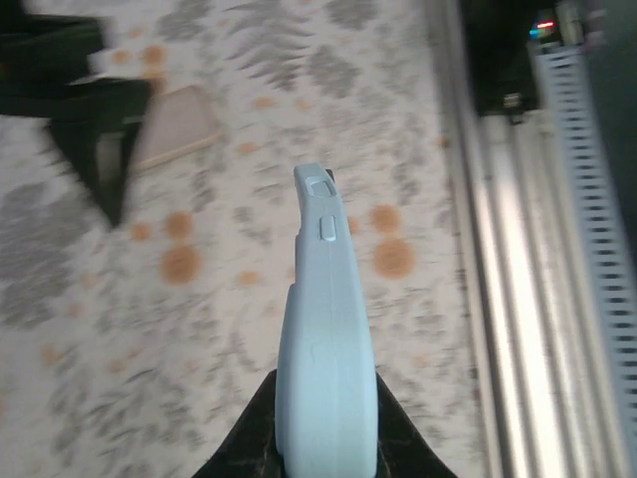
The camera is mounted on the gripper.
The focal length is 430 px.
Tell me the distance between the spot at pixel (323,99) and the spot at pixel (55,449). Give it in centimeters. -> roughly 41.7 cm
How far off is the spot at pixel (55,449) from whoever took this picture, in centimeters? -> roughly 36.4 cm
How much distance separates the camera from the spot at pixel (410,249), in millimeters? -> roughly 410 mm
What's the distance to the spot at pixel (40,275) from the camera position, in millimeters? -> roughly 414 mm
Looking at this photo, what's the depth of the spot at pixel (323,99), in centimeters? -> roughly 46.6 cm
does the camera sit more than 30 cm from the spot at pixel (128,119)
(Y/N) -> N
